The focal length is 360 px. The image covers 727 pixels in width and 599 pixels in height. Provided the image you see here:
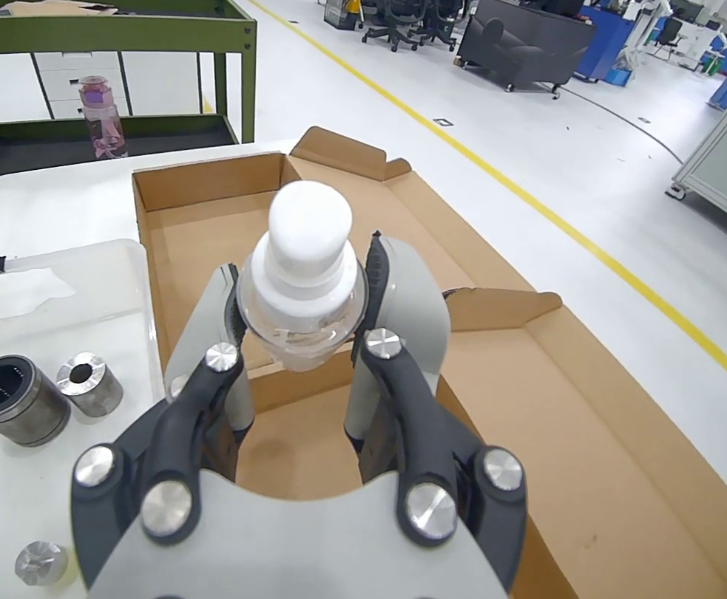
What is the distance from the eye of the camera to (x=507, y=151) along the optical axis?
226.5cm

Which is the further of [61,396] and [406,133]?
[406,133]

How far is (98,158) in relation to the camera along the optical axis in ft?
2.45

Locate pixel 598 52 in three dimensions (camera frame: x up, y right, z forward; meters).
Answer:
(2.644, 2.544, 3.673)

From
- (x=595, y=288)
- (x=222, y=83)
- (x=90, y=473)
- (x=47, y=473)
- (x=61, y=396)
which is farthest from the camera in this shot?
(x=595, y=288)

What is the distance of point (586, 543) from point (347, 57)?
11.645ft

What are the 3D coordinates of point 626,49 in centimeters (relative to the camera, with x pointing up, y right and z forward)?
(304.9, 324.4, 417.6)

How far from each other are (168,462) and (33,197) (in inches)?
23.97

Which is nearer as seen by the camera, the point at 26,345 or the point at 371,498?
the point at 371,498

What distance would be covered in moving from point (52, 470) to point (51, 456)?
0.042 ft

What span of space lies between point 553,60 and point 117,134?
3734 millimetres

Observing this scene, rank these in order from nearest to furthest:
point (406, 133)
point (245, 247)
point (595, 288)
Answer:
point (245, 247) < point (595, 288) < point (406, 133)

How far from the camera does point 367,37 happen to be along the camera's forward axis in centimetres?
341.0

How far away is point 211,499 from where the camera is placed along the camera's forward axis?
2.34 inches

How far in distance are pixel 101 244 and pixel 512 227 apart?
1731 mm

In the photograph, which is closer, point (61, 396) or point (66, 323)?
point (61, 396)

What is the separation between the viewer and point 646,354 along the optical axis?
4.521 feet

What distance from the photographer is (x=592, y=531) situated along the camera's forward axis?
28.7 centimetres

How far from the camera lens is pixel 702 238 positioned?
6.886 feet

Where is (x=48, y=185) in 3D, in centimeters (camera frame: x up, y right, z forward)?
(17.0, -47.9, 45.6)

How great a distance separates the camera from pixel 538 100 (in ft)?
10.39

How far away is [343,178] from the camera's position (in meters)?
0.54

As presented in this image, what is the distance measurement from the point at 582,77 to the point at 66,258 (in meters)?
5.32
